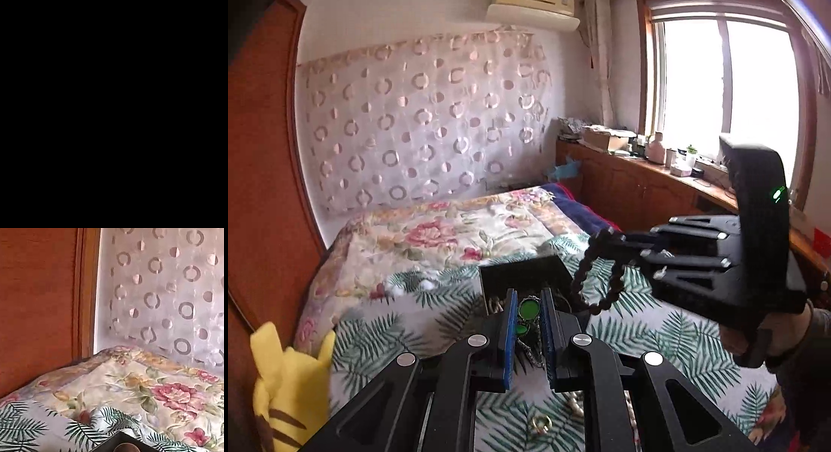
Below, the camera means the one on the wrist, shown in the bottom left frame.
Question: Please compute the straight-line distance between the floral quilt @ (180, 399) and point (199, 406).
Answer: Approx. 9 centimetres

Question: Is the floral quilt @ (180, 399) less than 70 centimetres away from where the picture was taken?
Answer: No

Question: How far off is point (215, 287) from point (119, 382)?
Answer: Approx. 123 centimetres

